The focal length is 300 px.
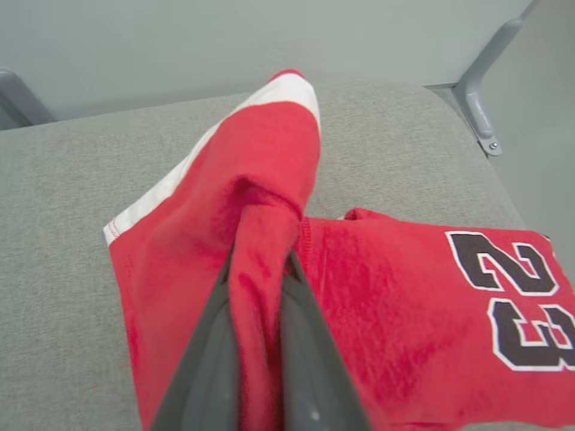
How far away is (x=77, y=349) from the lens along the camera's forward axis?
0.178 m

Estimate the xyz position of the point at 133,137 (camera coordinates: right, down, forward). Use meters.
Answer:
(-0.141, -0.071, 0.255)

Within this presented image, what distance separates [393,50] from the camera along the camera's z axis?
592mm

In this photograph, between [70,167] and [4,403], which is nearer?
[4,403]

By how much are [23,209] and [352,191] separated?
269 millimetres

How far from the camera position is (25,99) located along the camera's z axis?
0.483 m

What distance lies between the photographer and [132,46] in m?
0.453

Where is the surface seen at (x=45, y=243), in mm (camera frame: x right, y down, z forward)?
(-179, 21, 198)

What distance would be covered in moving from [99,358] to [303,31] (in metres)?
0.550

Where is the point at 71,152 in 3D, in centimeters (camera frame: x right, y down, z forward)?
(-19.0, -5.6, 23.8)

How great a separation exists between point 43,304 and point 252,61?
0.508 metres

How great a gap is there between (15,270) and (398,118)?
36.4 cm

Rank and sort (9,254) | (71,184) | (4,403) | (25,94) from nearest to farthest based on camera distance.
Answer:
(4,403) < (9,254) < (71,184) < (25,94)

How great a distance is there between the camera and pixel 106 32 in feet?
1.387

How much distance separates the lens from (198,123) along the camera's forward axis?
27.3cm

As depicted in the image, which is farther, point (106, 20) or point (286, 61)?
point (286, 61)

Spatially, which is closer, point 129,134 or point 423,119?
point 129,134

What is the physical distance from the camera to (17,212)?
20.4cm

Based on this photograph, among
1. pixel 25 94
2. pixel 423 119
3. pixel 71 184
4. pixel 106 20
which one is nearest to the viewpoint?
pixel 71 184

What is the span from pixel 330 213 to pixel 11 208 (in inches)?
10.08

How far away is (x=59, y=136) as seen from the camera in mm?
245

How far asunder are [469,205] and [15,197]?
38.5 centimetres

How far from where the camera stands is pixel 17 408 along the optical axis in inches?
6.25
